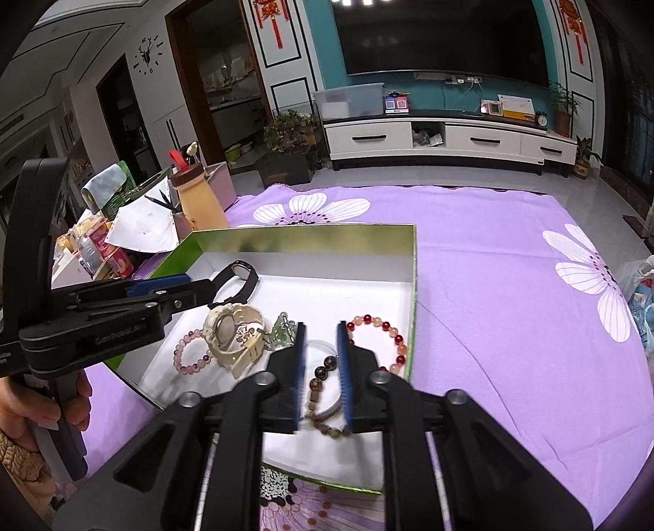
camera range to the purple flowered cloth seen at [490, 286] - 22.7 cm
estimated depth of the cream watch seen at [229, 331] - 23.3 cm
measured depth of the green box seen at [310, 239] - 25.5 cm
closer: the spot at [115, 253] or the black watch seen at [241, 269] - The black watch seen at [241, 269]
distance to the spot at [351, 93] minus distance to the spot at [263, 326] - 115.7 cm
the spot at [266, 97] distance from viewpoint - 174.2 cm
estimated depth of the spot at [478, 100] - 133.8 cm
